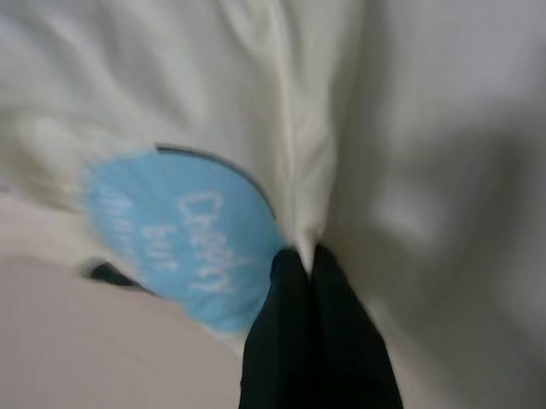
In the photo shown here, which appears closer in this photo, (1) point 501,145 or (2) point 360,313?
(2) point 360,313

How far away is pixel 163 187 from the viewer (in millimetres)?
104

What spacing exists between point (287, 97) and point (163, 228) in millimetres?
55

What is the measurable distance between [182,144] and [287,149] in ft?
0.101

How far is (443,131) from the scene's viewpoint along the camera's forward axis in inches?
4.79

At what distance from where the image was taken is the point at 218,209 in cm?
10.1

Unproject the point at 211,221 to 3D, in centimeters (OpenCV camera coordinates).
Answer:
(-1.9, 0.5, 10.3)

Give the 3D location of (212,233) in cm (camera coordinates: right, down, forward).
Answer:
(-1.9, 0.9, 10.4)

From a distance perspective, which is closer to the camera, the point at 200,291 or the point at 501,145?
the point at 200,291

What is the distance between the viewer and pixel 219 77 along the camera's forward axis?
0.095m

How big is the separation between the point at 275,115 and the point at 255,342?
0.059m

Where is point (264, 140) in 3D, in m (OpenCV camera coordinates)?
(-0.003, -0.018, 0.097)

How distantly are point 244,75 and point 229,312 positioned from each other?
2.82 inches

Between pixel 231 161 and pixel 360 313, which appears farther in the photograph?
pixel 231 161

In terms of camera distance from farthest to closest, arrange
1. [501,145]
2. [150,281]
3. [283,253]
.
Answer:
1. [501,145]
2. [150,281]
3. [283,253]

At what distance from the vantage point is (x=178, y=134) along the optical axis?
0.100m

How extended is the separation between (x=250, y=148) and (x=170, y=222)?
0.114 feet

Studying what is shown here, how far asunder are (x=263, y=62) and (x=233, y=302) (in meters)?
0.071

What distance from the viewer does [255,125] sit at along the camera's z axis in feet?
0.315

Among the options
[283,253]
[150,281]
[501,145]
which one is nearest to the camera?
[283,253]

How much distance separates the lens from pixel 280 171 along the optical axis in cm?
9.8

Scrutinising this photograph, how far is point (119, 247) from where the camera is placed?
12.0 centimetres

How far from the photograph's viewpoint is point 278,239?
101 mm
